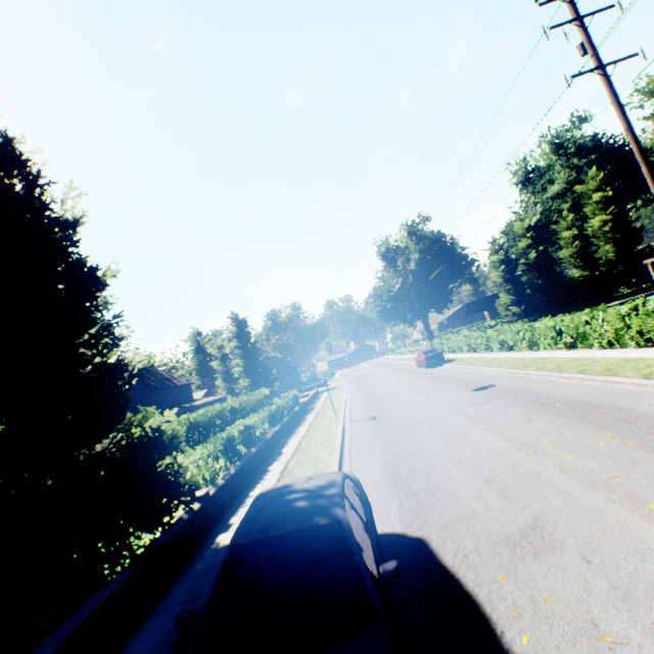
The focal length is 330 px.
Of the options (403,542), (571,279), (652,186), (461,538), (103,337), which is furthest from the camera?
(571,279)

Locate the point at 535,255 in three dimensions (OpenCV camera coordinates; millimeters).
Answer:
(26841, -9122, 42000)

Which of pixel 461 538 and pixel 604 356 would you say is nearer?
pixel 461 538

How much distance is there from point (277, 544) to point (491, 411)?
31.6 ft

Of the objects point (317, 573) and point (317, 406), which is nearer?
point (317, 573)

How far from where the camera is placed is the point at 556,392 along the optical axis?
10688 mm

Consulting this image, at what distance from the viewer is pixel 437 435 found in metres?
10.2

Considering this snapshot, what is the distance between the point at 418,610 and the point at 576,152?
211 ft

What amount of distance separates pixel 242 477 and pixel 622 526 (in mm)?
10177

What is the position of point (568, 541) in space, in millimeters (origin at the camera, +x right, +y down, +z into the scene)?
(3179, 2816, 4301)

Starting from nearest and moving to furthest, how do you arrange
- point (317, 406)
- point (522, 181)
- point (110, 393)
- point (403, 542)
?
1. point (403, 542)
2. point (110, 393)
3. point (317, 406)
4. point (522, 181)

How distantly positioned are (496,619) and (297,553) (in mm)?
2311

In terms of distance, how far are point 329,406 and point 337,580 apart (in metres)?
22.4

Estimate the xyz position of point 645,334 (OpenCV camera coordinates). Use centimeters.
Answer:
(1261, 30, 1295)

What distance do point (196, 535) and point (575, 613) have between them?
24.9ft

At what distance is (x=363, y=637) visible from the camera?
2.56 meters

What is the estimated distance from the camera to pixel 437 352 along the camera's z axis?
95.7 feet

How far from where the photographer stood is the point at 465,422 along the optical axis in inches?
419

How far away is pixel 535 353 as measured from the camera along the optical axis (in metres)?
18.9

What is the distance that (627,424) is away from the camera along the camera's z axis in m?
6.96

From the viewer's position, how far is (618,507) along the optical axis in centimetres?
461

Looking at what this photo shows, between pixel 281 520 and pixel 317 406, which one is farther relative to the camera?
pixel 317 406

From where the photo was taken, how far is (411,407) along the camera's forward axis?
15.7 meters
